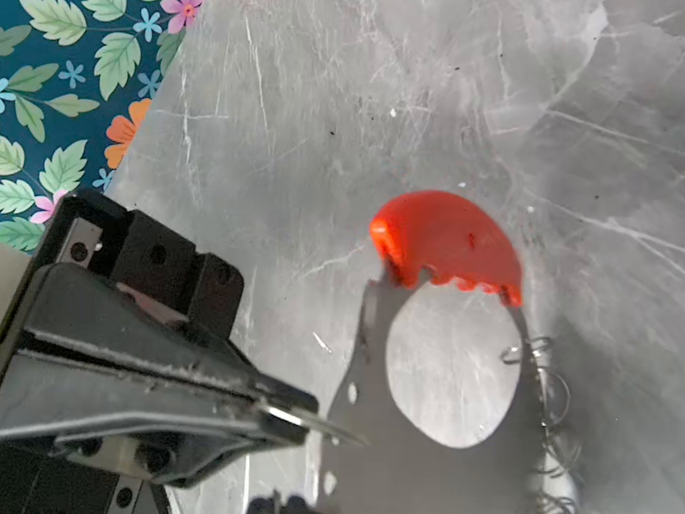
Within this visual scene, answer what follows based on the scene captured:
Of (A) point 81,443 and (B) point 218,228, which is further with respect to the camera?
(B) point 218,228

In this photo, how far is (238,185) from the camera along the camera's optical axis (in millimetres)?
416

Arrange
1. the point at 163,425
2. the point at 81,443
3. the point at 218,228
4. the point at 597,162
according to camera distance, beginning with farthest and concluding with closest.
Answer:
the point at 218,228, the point at 597,162, the point at 81,443, the point at 163,425

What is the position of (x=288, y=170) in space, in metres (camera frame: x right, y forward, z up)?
(-0.040, 0.382, 0.061)

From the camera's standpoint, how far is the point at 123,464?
148 millimetres

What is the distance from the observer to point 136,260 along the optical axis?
0.568ft

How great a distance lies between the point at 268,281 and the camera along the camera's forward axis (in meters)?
0.374

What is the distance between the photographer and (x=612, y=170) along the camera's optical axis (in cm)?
25.2

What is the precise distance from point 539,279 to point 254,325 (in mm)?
195

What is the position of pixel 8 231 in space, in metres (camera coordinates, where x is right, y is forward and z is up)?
(-0.423, 0.610, 0.030)

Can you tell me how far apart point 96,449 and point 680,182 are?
0.792 ft

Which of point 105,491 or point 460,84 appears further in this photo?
point 460,84

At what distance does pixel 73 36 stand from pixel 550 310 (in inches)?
21.19

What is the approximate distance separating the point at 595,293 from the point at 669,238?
0.035 metres

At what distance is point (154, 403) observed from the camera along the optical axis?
0.373 ft

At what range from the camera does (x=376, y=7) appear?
0.359m

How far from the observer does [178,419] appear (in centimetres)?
11.1
